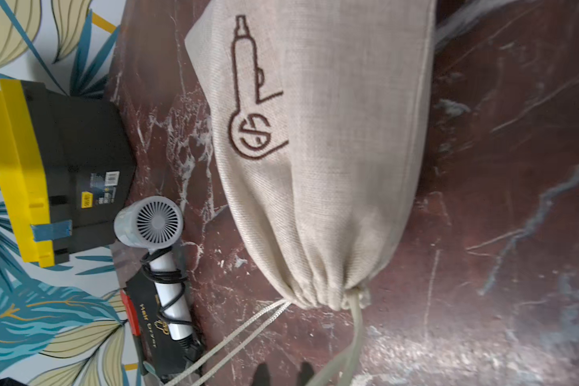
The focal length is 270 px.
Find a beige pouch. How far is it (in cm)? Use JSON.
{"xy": [320, 153], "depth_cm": 10.7}
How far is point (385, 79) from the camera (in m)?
0.104
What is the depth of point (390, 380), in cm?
19.0
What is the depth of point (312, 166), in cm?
10.9
